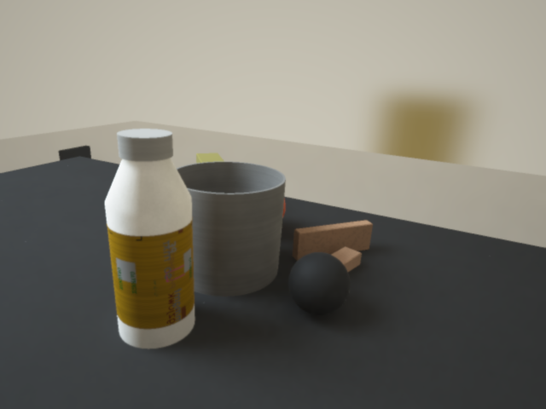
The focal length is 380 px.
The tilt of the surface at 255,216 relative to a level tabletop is 89°.
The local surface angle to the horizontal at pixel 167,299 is 90°.
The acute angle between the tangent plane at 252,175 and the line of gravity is 1°.
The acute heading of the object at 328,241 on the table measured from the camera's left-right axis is 22°.
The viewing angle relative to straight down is 70°.
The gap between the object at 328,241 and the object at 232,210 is 1.9 cm.
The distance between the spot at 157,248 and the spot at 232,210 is 6.8 cm.
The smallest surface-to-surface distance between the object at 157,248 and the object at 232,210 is 1.7 cm.
